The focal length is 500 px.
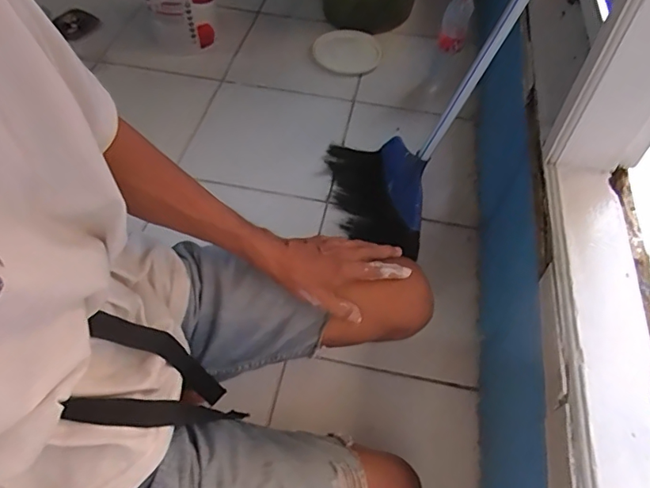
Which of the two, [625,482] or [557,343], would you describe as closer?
[625,482]

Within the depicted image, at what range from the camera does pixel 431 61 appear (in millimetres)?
1348

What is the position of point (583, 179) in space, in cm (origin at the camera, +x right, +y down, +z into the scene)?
(34.2, -8.5, 65.9)

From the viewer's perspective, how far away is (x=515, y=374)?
693 millimetres

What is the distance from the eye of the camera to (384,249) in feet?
2.050

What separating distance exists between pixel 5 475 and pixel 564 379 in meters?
0.491

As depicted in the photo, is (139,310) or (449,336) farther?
(449,336)

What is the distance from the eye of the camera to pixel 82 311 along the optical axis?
39.0 cm

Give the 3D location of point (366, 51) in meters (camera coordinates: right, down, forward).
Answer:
(0.111, -0.516, 1.340)

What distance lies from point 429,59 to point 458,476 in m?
1.060

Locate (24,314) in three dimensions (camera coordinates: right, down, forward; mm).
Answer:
(-181, 43, 300)

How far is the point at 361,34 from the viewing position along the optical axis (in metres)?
1.377

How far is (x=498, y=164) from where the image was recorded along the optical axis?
3.573ft

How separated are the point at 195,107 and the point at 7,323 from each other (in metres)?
1.025

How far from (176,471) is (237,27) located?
49.41 inches

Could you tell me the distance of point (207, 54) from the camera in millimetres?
1311

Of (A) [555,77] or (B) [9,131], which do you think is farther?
(A) [555,77]

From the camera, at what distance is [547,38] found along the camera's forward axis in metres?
0.953

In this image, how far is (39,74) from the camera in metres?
0.314

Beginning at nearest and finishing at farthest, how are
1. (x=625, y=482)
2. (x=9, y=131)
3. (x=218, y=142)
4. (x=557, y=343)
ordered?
(x=9, y=131), (x=625, y=482), (x=557, y=343), (x=218, y=142)

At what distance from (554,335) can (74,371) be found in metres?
0.470

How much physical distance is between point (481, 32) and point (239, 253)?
1.156 meters

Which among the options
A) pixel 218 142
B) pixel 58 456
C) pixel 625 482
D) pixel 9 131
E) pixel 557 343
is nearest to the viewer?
pixel 9 131
